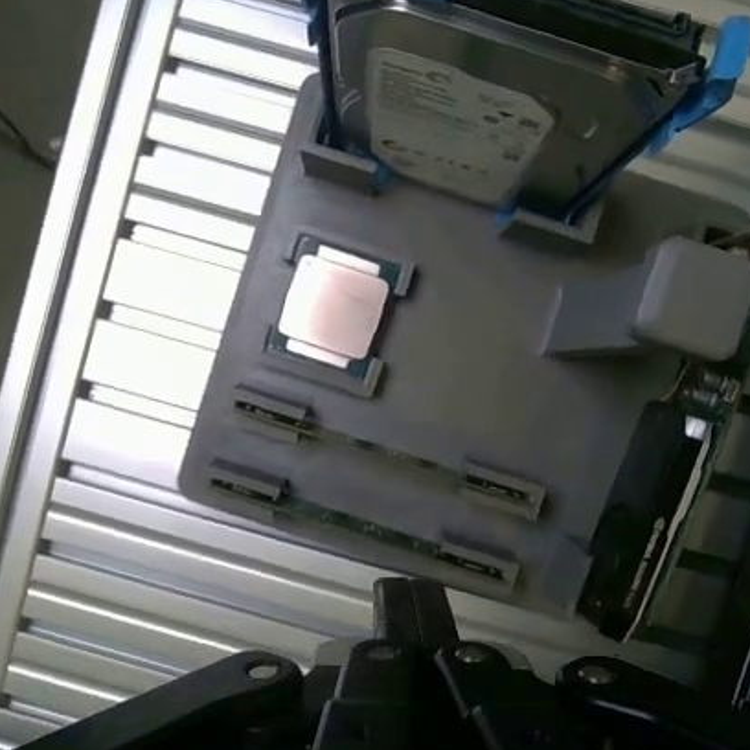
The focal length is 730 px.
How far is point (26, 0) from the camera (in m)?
1.177
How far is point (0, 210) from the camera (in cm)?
119.3
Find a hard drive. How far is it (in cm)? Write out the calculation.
Pixel: (510, 89)
Edge pixels: (317, 21), (665, 136)
Apparent size = √((665 - 317)² + (136 - 21)²) = 367 px
Actual size ≈ 10.7 cm
Depth = focal length × actual size / apparent size = 730 × 10.7 / 367 = 21.3 cm
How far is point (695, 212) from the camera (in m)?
0.328
